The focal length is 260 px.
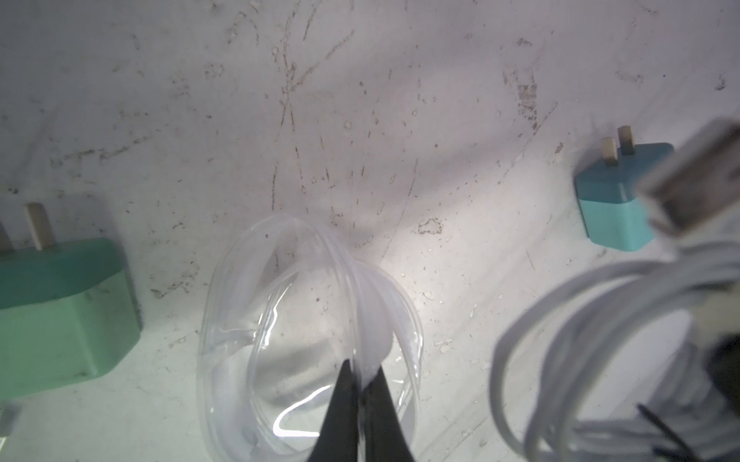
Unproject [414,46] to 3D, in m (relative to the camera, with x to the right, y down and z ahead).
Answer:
(0.025, -0.082, 0.126)

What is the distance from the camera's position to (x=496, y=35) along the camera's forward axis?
0.439ft

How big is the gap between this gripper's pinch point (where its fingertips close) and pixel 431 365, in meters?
0.081

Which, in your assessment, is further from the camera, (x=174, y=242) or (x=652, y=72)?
(x=652, y=72)

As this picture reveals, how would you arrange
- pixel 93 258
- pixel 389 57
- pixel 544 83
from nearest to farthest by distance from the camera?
pixel 93 258
pixel 389 57
pixel 544 83

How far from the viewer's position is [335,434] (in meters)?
0.064

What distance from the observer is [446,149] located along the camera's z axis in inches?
5.43

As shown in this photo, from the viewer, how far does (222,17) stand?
4.19 inches

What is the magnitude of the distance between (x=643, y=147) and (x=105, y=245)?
0.271 metres

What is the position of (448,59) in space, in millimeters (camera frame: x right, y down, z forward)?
(42, -79, 130)

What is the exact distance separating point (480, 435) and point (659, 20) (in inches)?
10.58

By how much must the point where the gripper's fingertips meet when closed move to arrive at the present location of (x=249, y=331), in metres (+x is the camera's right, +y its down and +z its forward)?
(-0.057, -0.003, 0.033)

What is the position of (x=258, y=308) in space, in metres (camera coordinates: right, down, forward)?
(-0.051, 0.037, 0.127)

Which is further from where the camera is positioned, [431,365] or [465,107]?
[431,365]

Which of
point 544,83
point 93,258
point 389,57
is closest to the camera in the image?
point 93,258

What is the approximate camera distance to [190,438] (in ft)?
0.435

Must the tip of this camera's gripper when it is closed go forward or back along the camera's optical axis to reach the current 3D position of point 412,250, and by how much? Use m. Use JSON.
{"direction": "forward", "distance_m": 0.048}

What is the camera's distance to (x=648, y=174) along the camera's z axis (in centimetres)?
13.8

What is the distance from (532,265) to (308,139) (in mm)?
152

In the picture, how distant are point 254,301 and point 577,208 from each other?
0.197m

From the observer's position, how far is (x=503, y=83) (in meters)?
0.139

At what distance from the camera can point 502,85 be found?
5.48 inches

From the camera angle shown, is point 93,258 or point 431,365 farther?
point 431,365

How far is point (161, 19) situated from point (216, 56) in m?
0.021

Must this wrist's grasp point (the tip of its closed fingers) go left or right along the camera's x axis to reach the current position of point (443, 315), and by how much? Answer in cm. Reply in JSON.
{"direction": "right", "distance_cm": 4.7}

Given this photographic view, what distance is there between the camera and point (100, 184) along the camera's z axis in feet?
0.348

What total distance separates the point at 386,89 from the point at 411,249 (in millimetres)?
77
